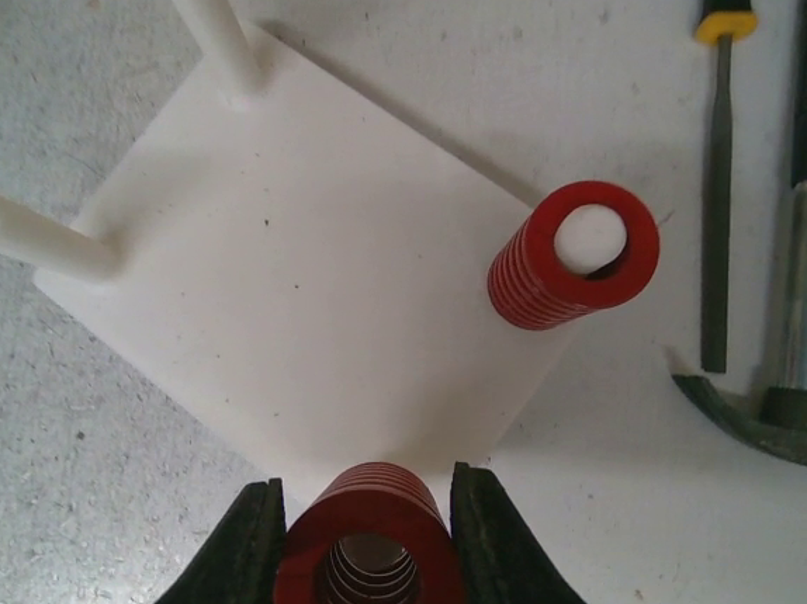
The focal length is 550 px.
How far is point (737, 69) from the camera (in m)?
0.191
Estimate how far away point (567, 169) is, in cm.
19.2
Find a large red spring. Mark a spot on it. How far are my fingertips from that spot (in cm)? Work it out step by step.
Where the fingertips would meet: pixel (358, 501), depth ≈ 9.6 cm
Large red spring: pixel (536, 294), depth ≈ 13.3 cm
Ahead = object depth - fingertip depth = 13.3 - 9.6 = 3.7 cm
Right of the fingertips ≈ 4.4 cm
Down from the fingertips ≈ -3.8 cm
Total distance = sqrt(ahead^2 + right^2 + down^2) = sqrt(3.7^2 + 4.4^2 + (-3.8)^2) = 6.9 cm
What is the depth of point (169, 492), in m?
0.190
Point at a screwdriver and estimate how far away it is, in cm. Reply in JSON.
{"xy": [730, 20], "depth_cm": 18.4}
